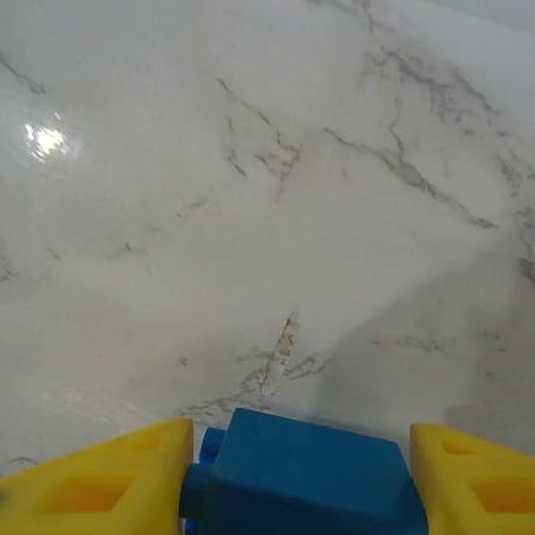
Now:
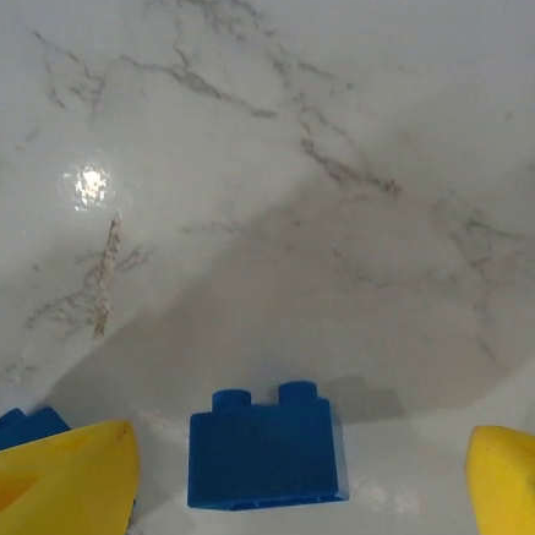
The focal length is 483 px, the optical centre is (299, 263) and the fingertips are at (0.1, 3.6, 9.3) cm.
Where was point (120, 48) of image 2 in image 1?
[324, 118]
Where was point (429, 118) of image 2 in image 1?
out of view
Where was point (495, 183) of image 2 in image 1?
out of view
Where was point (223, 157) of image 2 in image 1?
[429, 265]
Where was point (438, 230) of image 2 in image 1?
out of view
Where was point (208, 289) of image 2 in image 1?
[392, 411]
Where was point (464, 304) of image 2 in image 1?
out of view
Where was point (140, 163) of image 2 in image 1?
[330, 256]
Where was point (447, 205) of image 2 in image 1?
out of view
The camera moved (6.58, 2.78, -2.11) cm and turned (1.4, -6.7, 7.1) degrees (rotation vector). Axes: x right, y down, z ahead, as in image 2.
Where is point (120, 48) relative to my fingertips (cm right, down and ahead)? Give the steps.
Match in image 1: (324, 118)
Lens distortion: small
With the camera's turn undone = (324, 118) rotated by (-1.4, 6.7, -7.1) degrees = (363, 124)
Disparity in x = 363 - 120 = 243 px
Pixels from centre = 363 - 299 = 64 px
Depth = (focal length · move right - pixels from centre · move ahead) / disparity = (483 · 6.58 - 64 · (-2.11)) / 243 = (3178.14 - (-135.04)) / 243 = 3313.18 / 243 = 13.6 cm
Right of the camera = (x - centre x) · depth / focal length = (120 - 299) · 13.6 / 483 = -5.0 cm
Down from the camera = (y - centre y) · depth / focal length = (48 - 263) · 13.6 / 483 = -6.1 cm
Offset = (right, down, depth) - fingertips = (-5.0, -6.1, 13.6) - (0.1, 3.6, 9.3) = (-5.1, -9.7, 4.3) cm
Would closing now pinch that exact spot? no
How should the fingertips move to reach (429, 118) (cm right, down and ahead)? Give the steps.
Match in image 1: out of view, so can't triangulate
Depth by eye ≈ 12.7 cm
Right of the camera = (x - centre x) · depth / focal length = (429 - 299) · 12.7 / 483 = 3.4 cm
Down from the camera = (y - centre y) · depth / focal length = (118 - 263) · 12.7 / 483 = -3.8 cm
Offset = (right, down, depth) - fingertips = (3.4, -3.8, 12.7) - (0.1, 3.6, 9.3) = (3.3, -7.4, 3.4) cm
Would closing now pinch that exact spot? no
